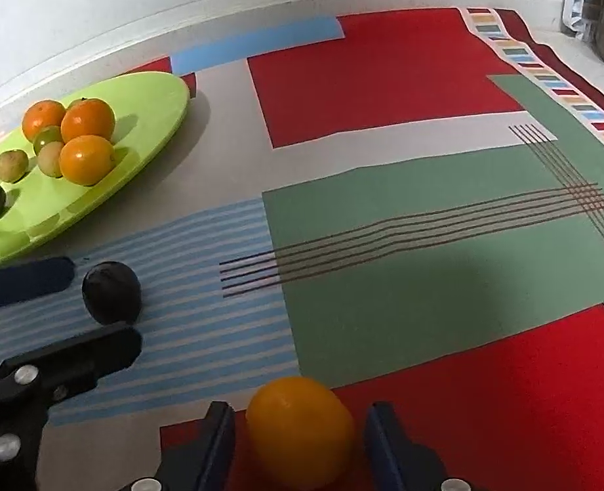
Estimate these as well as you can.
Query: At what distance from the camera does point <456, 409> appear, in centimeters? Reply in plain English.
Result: Point <456, 409> appears at a camera distance of 12.0 cm.
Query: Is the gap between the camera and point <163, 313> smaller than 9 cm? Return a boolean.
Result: False
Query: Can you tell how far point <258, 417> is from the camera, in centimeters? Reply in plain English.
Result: The estimated depth of point <258, 417> from the camera is 10.3 cm.
